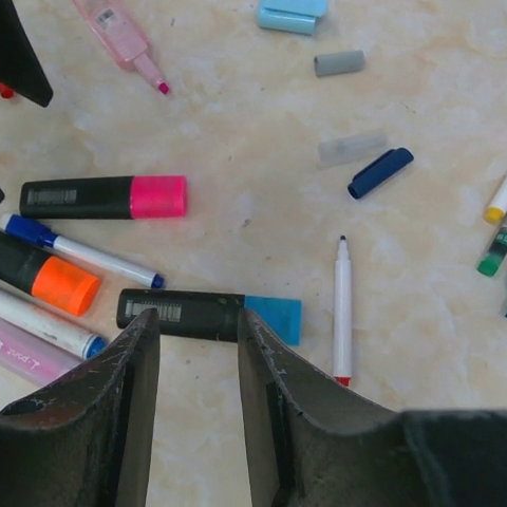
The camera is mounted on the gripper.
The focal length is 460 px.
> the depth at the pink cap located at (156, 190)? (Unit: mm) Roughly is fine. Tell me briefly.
Roughly 275 millimeters from the viewpoint.
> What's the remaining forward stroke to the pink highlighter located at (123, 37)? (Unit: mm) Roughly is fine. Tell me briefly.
Something like 229 millimeters.
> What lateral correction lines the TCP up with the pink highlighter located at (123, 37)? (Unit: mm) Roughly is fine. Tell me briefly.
Around 55 millimeters to the left.
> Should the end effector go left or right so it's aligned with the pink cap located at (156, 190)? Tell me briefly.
Left!
